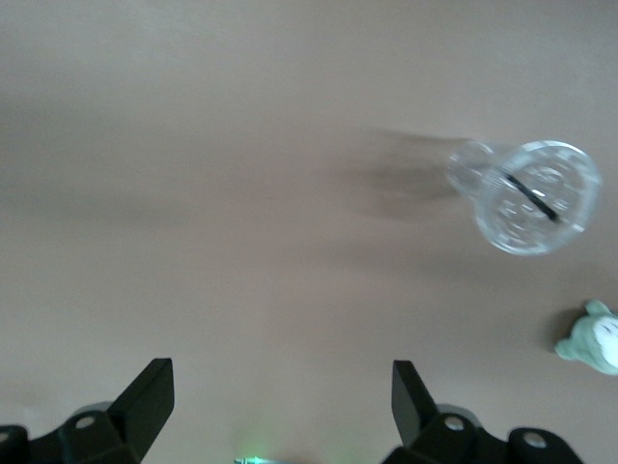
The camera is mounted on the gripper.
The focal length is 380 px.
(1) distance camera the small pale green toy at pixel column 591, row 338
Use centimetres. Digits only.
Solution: 48.4
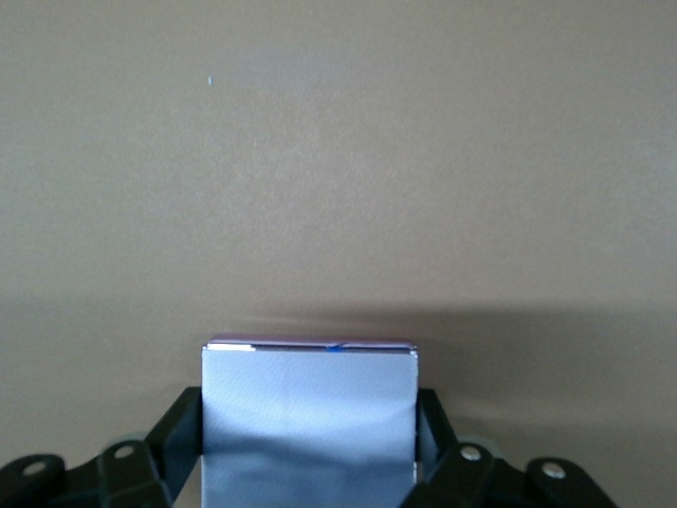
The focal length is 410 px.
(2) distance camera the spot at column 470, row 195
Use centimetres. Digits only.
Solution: 15.1
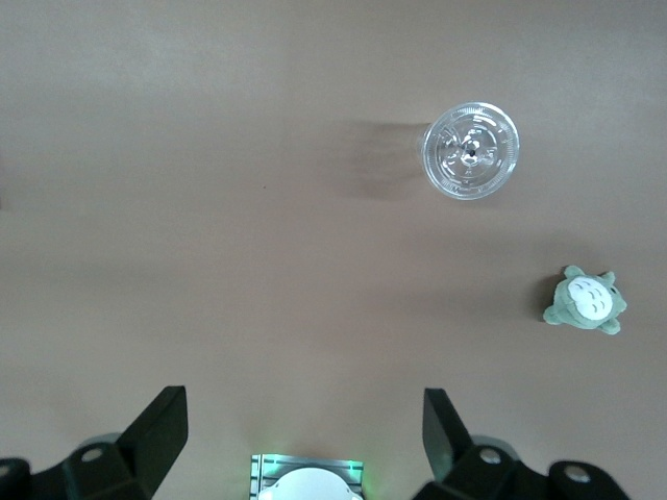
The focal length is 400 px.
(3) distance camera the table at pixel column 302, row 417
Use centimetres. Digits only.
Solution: 68.4
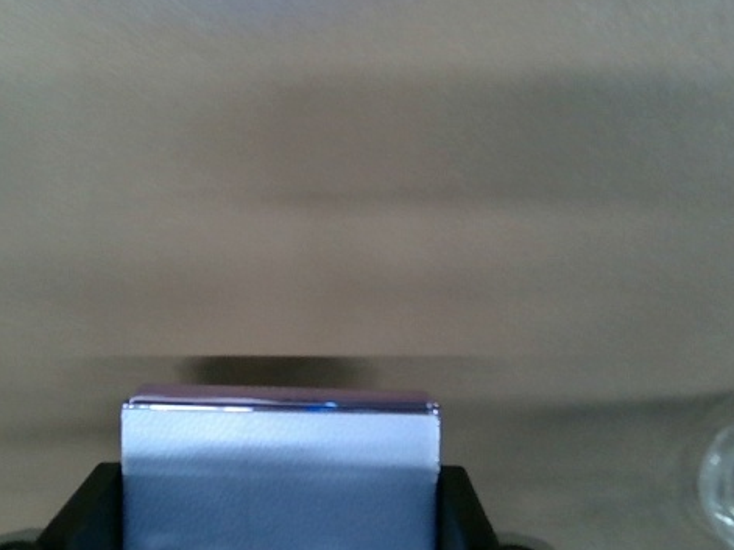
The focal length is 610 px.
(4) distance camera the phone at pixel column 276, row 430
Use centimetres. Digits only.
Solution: 13.5
